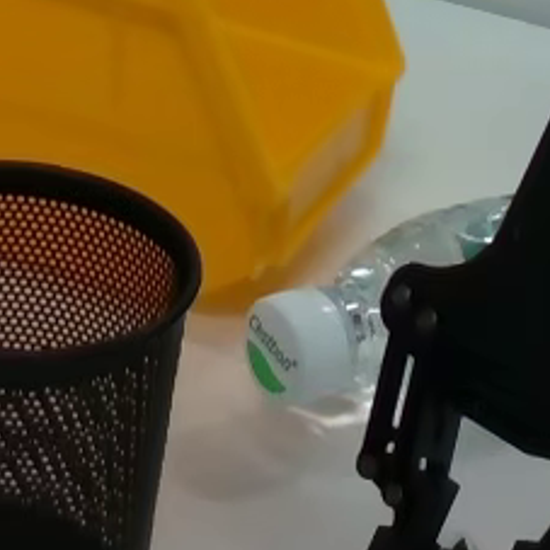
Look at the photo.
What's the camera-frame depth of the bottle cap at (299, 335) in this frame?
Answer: About 41.0 centimeters
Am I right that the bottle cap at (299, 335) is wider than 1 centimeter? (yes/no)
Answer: Yes
